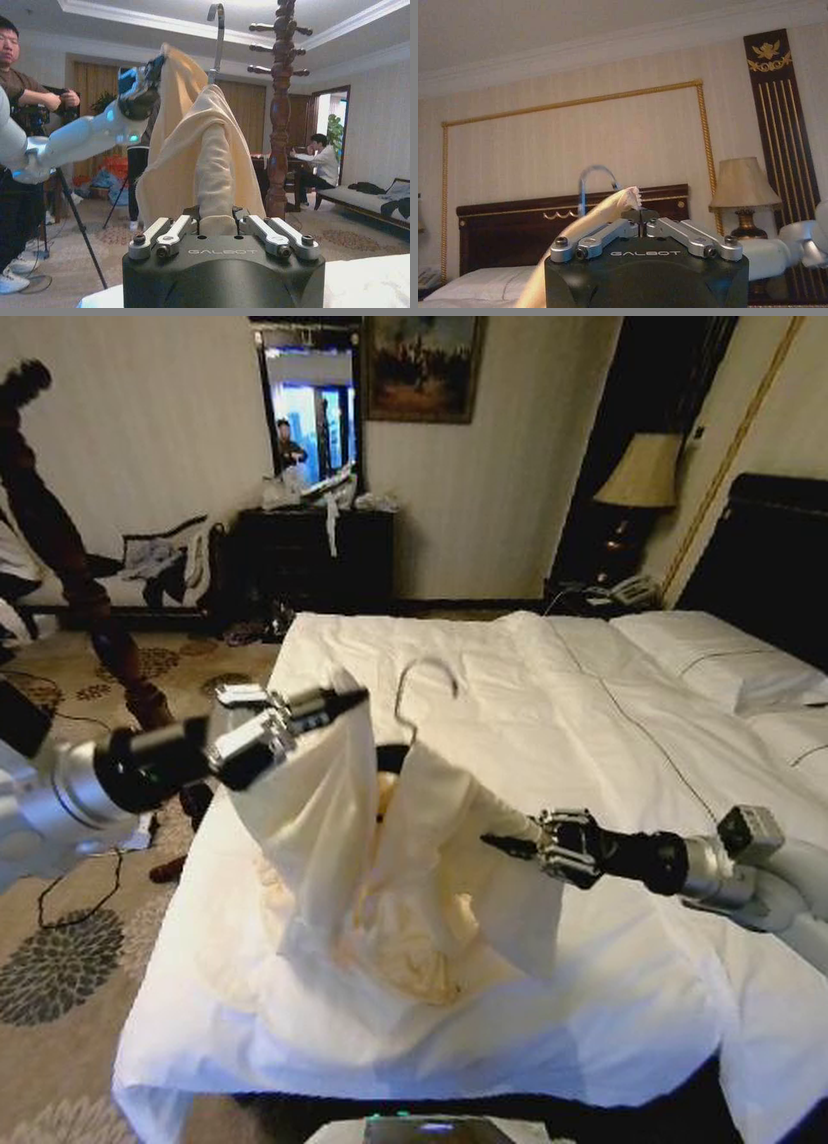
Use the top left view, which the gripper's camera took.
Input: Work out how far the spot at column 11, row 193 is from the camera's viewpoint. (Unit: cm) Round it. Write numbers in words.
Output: one hundred fifty-four centimetres
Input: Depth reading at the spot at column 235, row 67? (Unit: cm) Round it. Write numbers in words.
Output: four hundred seventy-six centimetres
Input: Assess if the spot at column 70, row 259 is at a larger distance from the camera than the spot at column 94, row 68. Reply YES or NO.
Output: NO
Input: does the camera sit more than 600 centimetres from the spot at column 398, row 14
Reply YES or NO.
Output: NO
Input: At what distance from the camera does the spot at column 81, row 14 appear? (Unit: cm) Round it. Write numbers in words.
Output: three hundred sixteen centimetres
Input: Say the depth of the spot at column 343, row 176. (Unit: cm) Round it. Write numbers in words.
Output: four hundred thirty-six centimetres
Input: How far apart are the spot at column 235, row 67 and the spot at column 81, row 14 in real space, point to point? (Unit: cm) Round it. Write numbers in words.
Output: two hundred seventy-one centimetres
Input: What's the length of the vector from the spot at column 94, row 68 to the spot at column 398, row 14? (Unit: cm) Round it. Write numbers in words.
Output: four hundred fifty-four centimetres
